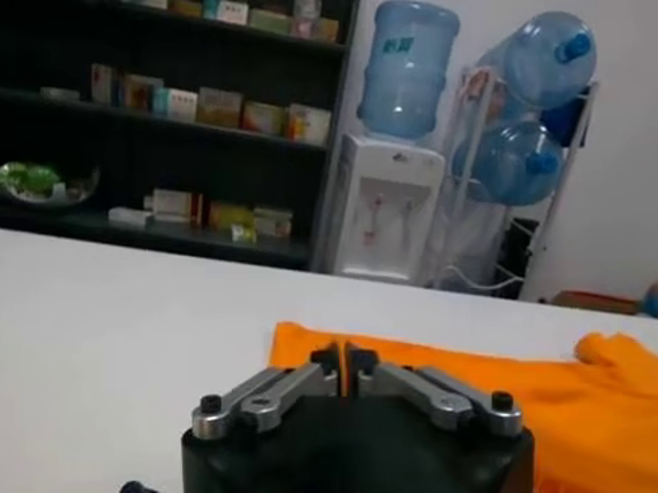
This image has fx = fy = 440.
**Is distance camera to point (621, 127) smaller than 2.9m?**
Yep

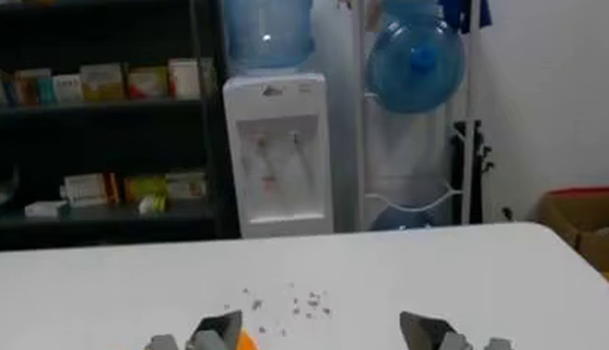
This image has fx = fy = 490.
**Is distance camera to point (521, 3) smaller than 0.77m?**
Nope

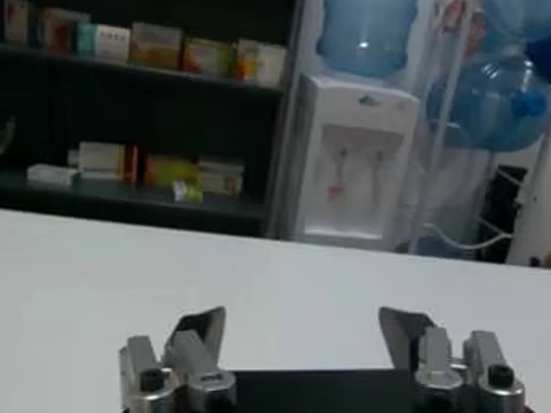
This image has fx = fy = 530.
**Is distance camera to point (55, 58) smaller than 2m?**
Yep

